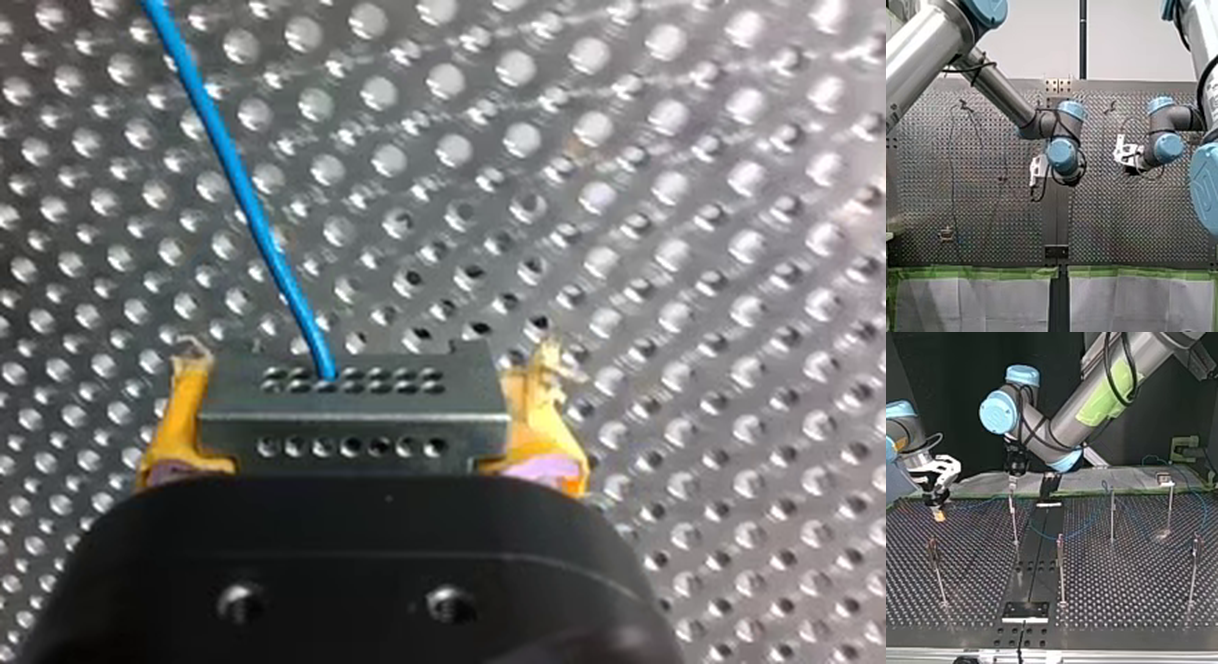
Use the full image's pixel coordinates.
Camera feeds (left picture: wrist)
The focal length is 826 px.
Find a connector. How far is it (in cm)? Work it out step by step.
Location: (356, 433)
Edges: (197, 419), (504, 406)
Size in the image = √((504 - 197)² + (419 - 406)²) = 307 px
True size ≈ 4.2 cm
Distance = focal length · true size / size in the image = 826 · 4.2 / 307 = 11.3 cm
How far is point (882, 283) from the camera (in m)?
0.236
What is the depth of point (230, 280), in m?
0.285
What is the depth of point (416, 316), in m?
0.274
